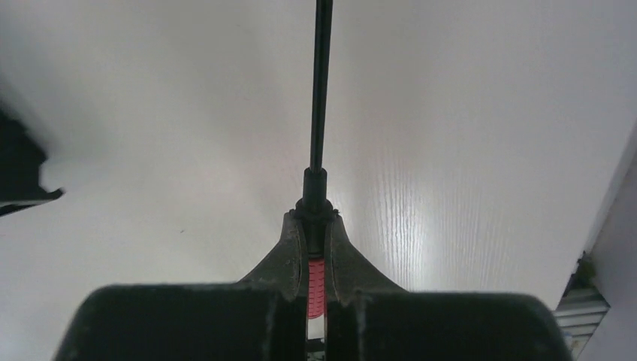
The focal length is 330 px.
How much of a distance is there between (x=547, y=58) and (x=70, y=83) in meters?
0.348

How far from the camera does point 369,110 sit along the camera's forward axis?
0.254m

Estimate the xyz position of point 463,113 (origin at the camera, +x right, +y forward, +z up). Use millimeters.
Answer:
(114, 259, 54)

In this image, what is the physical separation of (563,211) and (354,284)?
361mm

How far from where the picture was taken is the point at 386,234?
0.341 metres

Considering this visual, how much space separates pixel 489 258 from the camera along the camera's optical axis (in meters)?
0.376

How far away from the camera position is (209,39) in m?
0.217

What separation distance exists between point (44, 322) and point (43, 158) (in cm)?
29.9

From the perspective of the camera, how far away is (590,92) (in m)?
0.254

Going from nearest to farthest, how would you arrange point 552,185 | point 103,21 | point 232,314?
1. point 232,314
2. point 103,21
3. point 552,185

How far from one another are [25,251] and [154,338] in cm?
43.6

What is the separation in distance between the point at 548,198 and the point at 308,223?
0.306 m

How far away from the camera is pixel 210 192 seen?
0.299 meters

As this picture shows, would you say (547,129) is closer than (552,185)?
Yes

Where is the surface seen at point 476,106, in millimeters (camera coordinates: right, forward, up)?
(123, 256, 59)

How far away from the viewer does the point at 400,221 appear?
0.330 metres

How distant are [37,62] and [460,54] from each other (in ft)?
0.976

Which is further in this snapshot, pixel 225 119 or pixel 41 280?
pixel 41 280

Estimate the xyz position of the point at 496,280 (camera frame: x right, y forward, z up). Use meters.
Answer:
(0.220, 0.404, -0.124)

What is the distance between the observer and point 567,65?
0.239m

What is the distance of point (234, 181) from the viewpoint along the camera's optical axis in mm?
292

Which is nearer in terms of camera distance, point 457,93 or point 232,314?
point 232,314

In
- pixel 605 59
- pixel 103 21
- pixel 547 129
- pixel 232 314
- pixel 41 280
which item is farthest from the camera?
pixel 41 280
